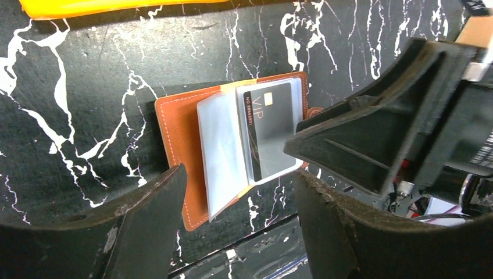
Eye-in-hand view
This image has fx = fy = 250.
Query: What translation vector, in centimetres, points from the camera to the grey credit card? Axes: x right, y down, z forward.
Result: (2.3, -3.6, 22.7)
